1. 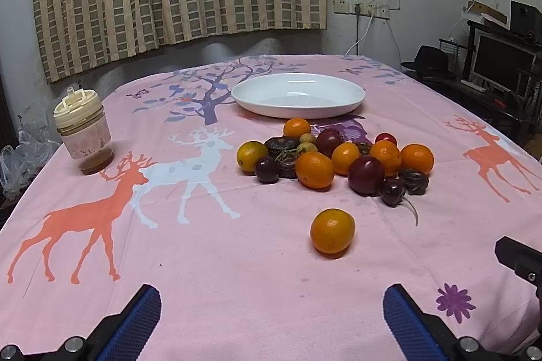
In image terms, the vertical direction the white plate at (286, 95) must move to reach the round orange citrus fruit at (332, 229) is down.
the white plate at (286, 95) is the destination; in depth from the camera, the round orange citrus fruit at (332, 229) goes farther
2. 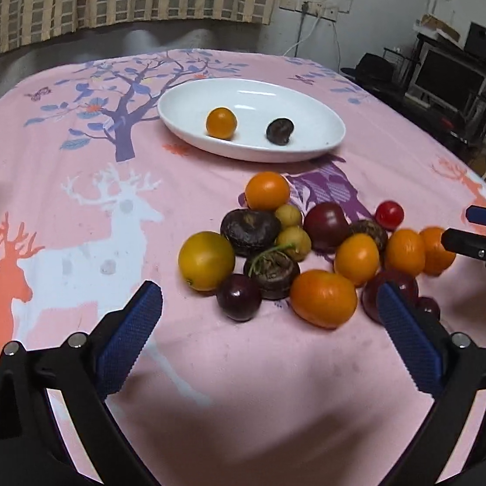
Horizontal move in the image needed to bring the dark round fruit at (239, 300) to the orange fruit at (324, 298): right.
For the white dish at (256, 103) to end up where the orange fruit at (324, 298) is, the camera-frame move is 2.0 inches to the right, 8.8 inches down and 10.6 inches back.
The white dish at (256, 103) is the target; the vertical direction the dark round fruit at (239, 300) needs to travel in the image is up.
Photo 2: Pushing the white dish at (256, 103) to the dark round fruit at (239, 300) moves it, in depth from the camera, closer
